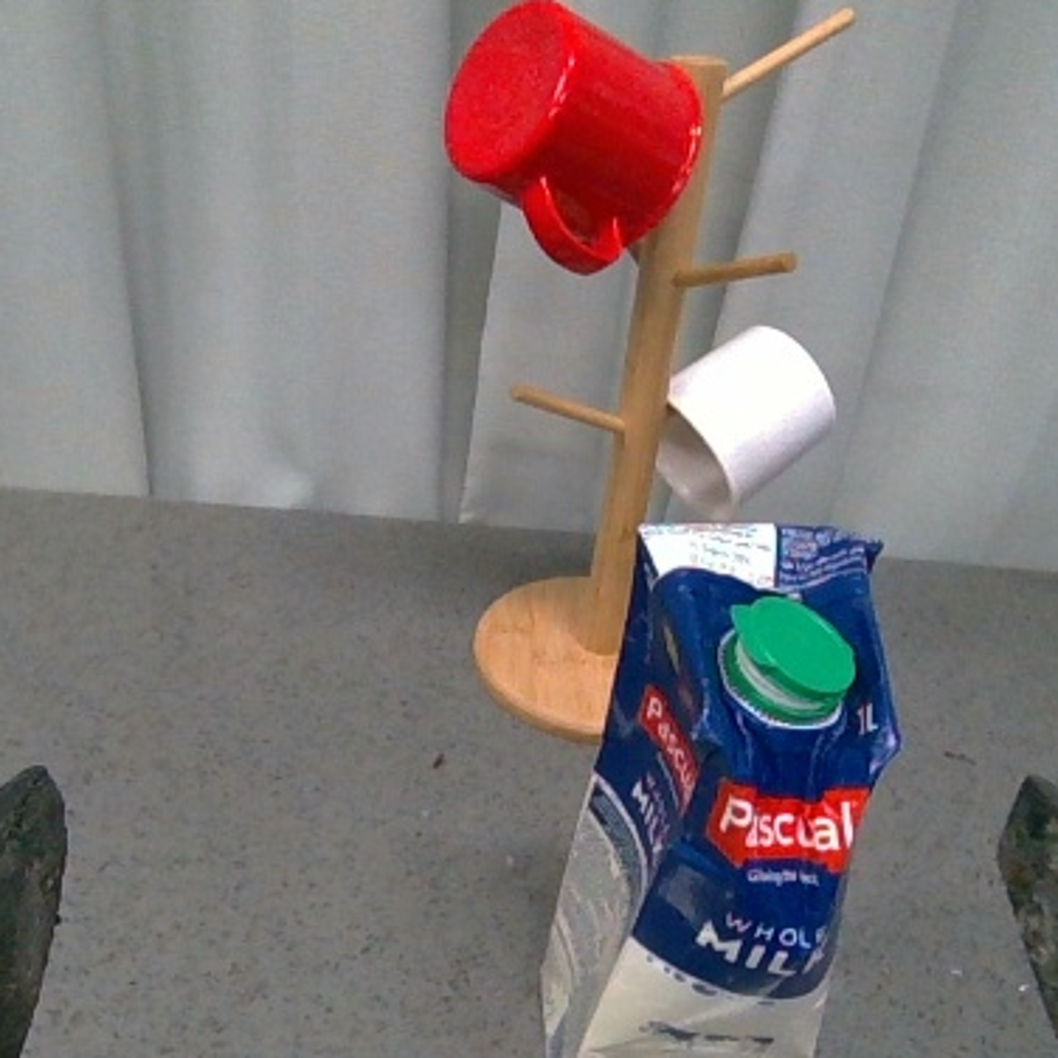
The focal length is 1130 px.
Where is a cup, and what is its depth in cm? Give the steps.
Pixel: (749, 406)
Edge pixels: (667, 479), (805, 356)
Size in the image = √((805 - 667)² + (479 - 356)²) = 185 px
Physical size ≈ 8.9 cm
Depth = focal length · physical size / size in the image = 1130 · 8.9 / 185 = 54.4 cm
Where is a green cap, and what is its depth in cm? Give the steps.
Pixel: (789, 659)
Edge pixels: (734, 627), (841, 695)
Size in the image = √((841 - 734)² + (695 - 627)²) = 127 px
Physical size ≈ 3.0 cm
Depth = focal length · physical size / size in the image = 1130 · 3.0 / 127 = 26.7 cm
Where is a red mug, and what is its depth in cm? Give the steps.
Pixel: (575, 125)
Edge pixels: (481, 37), (666, 210)
Size in the image = √((666 - 481)² + (210 - 37)²) = 253 px
Physical size ≈ 9.3 cm
Depth = focal length · physical size / size in the image = 1130 · 9.3 / 253 = 41.5 cm
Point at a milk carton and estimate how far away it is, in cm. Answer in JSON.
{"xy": [749, 735], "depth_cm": 27.3}
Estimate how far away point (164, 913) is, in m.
0.443
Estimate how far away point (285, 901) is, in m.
0.452
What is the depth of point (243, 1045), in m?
0.396
